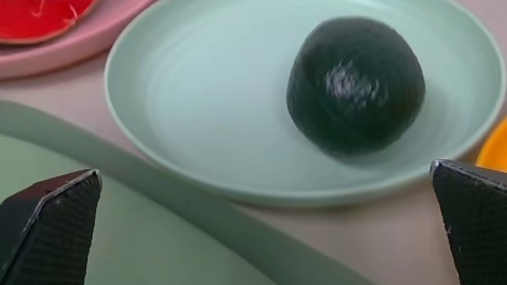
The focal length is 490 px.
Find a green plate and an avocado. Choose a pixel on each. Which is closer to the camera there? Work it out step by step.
Green plate: pixel (196, 70), depth: about 26.4 cm
Avocado: pixel (355, 91), depth: about 19.1 cm
Compare the depths: 19.1 < 26.4
Answer: avocado
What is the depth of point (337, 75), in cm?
19.4
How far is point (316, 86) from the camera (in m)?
0.200
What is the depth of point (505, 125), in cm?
19.5
